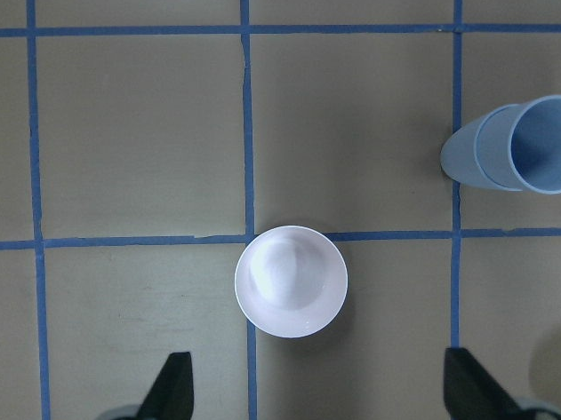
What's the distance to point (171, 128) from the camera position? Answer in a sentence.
The distance from the camera to point (171, 128) is 0.470 m.

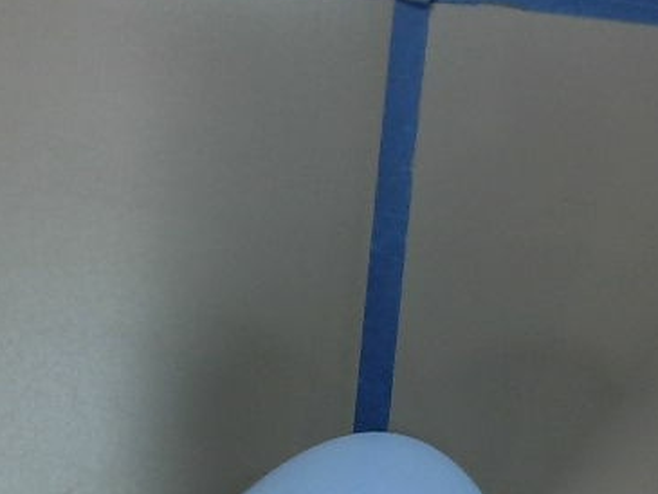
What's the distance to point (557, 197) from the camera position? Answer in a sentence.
The distance from the camera to point (557, 197) is 0.233 m.

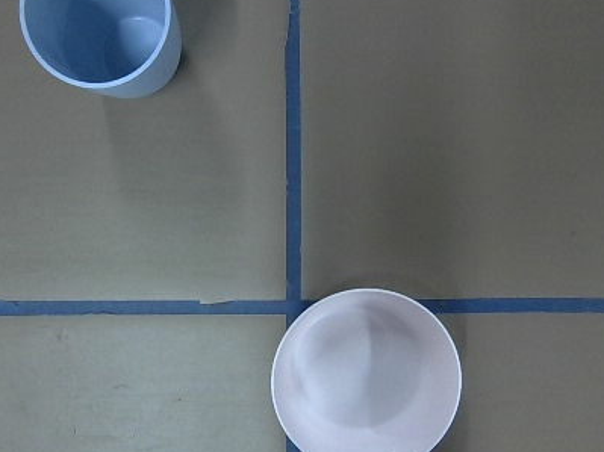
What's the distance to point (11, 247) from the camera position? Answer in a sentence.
The distance from the camera to point (11, 247) is 0.474 m.

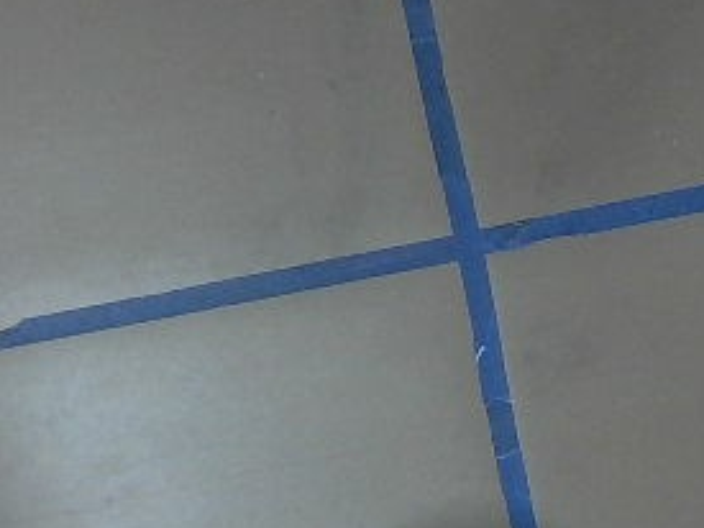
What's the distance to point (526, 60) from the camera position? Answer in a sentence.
The distance from the camera to point (526, 60) is 0.429 m.

